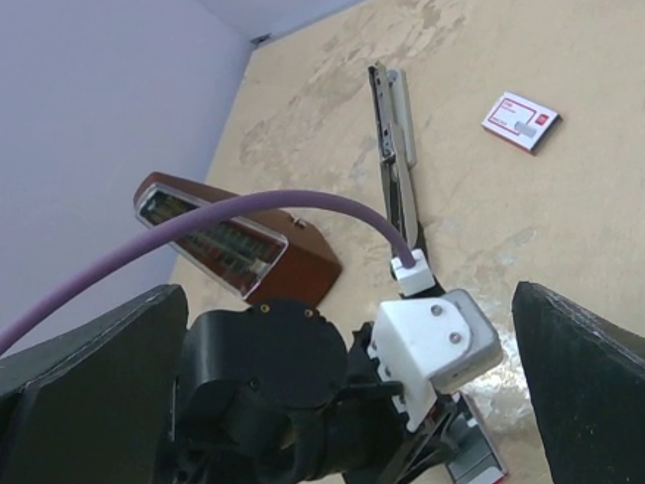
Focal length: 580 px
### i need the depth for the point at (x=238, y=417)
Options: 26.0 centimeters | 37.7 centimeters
26.0 centimeters

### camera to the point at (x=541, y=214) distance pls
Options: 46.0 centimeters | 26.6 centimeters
46.0 centimeters

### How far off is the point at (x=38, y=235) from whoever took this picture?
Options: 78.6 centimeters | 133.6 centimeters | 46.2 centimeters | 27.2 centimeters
78.6 centimeters

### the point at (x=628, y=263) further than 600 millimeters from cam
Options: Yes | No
No

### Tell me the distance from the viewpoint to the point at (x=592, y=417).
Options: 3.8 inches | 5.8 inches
3.8 inches

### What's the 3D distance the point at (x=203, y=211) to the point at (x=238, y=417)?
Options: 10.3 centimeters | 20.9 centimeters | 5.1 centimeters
10.3 centimeters

